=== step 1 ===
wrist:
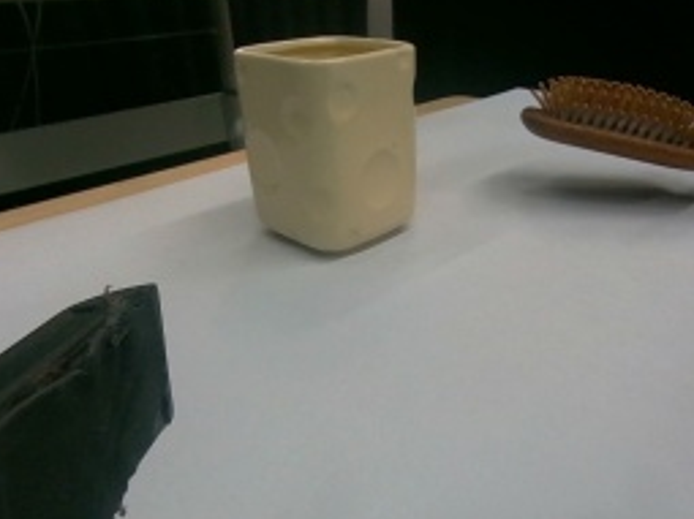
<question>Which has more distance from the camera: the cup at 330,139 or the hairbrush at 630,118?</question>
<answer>The hairbrush</answer>
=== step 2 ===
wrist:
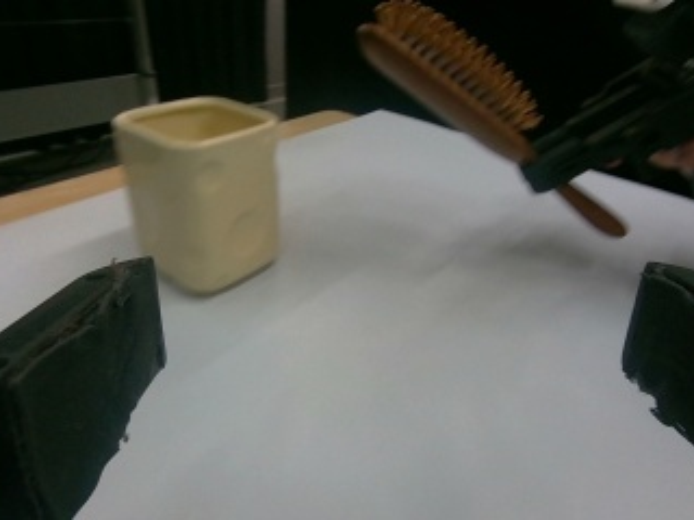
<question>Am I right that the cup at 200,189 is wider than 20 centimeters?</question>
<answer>No</answer>
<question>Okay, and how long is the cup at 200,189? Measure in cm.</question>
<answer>About 14.0 centimeters</answer>
